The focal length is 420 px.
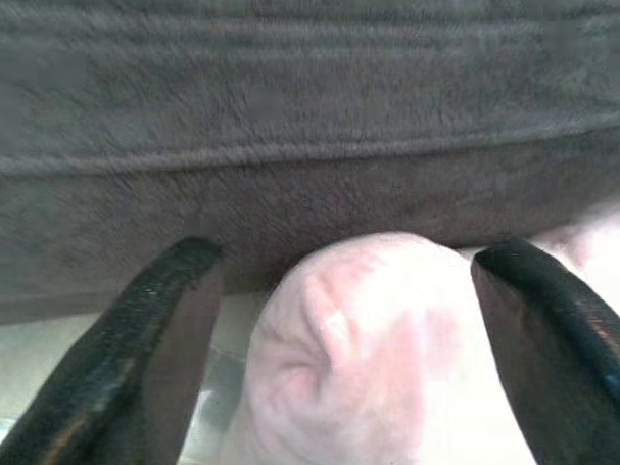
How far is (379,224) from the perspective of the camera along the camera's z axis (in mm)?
153

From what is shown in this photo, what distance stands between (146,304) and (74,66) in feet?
0.182

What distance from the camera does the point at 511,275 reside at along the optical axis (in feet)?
0.267

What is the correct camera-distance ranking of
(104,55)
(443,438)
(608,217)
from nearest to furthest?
(104,55) → (443,438) → (608,217)

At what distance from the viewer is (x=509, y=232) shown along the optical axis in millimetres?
201

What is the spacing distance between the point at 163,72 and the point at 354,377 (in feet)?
0.297

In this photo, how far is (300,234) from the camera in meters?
0.147

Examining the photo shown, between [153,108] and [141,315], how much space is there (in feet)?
0.177

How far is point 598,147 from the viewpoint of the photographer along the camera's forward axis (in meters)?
0.154

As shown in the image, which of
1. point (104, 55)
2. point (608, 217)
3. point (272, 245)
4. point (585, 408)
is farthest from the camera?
point (608, 217)

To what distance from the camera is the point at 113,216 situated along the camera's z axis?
4.86 inches

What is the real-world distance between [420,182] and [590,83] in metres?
0.062

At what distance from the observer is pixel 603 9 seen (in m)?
0.118

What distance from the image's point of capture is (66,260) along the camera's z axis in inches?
5.53

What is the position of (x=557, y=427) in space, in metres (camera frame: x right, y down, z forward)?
(0.041, 0.032, 0.067)

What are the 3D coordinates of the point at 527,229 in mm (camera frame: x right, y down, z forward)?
(111, -2, 206)

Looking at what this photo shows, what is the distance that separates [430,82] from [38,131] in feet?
0.323

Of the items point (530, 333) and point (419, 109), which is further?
point (419, 109)

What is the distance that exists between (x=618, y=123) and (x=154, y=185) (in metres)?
0.160

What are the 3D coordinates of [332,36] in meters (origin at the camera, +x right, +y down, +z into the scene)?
(0.005, -0.047, 0.098)

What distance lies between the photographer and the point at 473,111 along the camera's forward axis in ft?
0.401

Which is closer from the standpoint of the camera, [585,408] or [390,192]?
[585,408]
